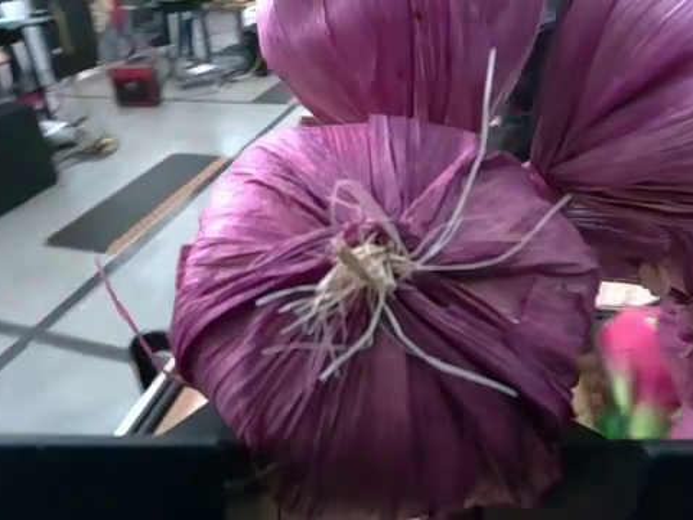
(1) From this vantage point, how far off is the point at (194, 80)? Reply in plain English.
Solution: In camera coordinates, the point at (194, 80) has a depth of 5.263 metres.
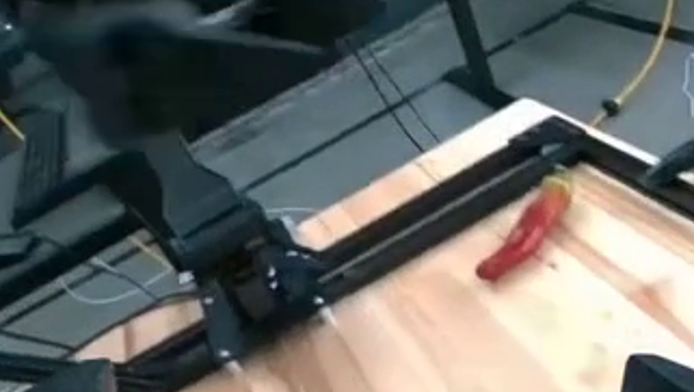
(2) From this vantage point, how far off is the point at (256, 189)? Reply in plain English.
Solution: In camera coordinates, the point at (256, 189) has a depth of 3.148 metres.
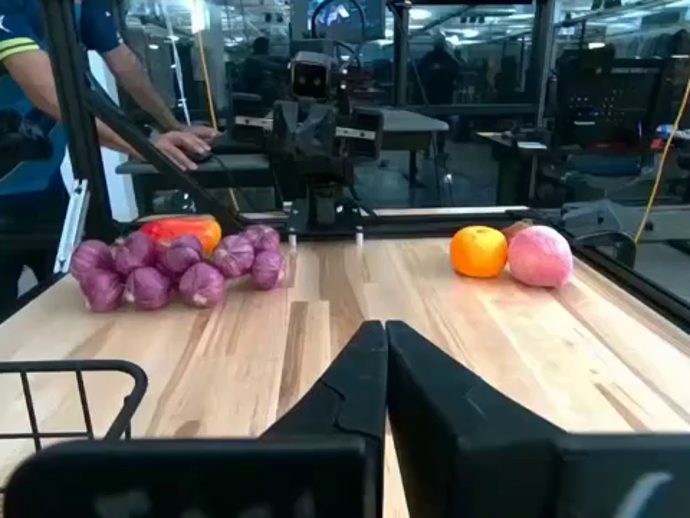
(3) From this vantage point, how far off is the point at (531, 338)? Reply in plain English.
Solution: In camera coordinates, the point at (531, 338) has a depth of 0.469 metres.
